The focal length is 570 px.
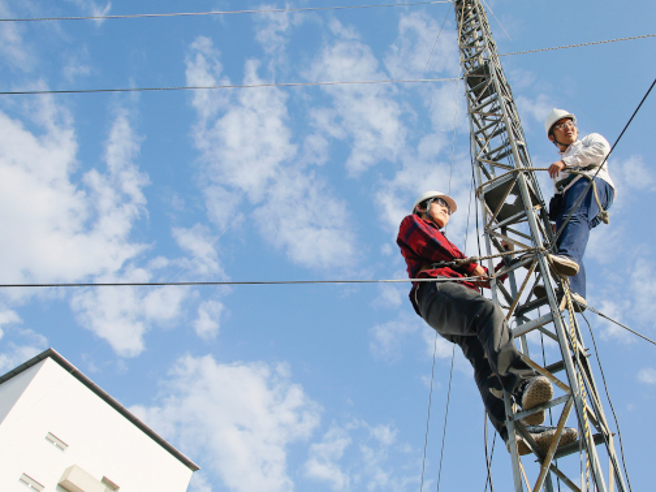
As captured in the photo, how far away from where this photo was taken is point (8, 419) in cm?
2392

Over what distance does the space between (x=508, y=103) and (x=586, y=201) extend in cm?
255

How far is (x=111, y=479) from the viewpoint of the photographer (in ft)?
87.7

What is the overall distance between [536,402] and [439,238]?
1796mm

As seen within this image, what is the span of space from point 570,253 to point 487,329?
3.75ft

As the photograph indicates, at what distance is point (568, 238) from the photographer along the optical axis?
5.11 metres

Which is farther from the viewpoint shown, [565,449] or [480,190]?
[480,190]

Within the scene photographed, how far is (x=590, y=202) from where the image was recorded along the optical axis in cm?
531

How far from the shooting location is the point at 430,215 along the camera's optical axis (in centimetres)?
611

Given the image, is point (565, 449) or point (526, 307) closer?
point (565, 449)

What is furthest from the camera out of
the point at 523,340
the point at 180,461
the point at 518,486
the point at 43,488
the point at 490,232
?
the point at 180,461

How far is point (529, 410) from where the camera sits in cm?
426

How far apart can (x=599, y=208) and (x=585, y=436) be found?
2472 millimetres

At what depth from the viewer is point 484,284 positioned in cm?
568

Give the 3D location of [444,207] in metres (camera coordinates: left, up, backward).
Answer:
(-1.29, 0.42, -6.31)

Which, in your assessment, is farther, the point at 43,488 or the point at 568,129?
the point at 43,488

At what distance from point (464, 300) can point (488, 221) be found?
1.51m

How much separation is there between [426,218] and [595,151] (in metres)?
1.76

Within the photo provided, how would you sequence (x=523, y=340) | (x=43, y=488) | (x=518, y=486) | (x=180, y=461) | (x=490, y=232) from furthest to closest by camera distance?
(x=180, y=461) > (x=43, y=488) > (x=490, y=232) > (x=523, y=340) > (x=518, y=486)

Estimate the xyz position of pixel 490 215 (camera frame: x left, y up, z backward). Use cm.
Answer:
(-173, 33, -609)

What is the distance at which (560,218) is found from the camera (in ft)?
18.0

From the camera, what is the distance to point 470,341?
5.03 m

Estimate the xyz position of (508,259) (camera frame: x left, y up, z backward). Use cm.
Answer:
(-170, -13, -537)
